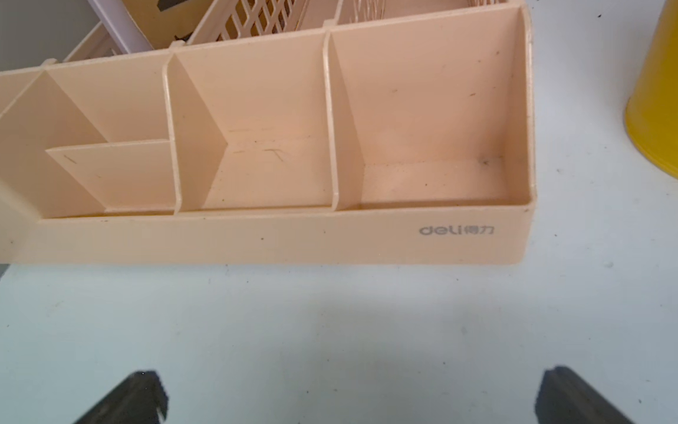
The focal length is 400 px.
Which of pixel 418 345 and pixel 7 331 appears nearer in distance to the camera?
pixel 418 345

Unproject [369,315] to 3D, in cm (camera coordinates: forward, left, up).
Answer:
(19.6, -1.5, -4.5)

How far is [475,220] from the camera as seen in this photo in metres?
0.164

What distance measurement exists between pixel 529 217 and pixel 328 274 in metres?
0.102

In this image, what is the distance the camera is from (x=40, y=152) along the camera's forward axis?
0.684ft

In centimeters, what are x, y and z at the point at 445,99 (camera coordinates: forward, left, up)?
(19.0, -5.3, 5.2)

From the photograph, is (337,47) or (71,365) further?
(71,365)

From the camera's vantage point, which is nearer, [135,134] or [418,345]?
[418,345]

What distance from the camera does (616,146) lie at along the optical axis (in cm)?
21.4

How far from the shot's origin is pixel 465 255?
0.185 m

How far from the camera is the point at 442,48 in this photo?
166 millimetres

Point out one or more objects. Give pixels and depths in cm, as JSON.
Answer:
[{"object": "peach desk organizer", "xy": [270, 158], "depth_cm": 22.3}]

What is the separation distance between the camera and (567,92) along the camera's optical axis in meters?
0.243

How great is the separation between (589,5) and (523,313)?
249 mm

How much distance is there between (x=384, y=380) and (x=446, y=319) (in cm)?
3.7

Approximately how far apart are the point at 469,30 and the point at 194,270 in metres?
0.187

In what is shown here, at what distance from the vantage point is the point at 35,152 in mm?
206

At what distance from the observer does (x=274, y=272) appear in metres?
0.221
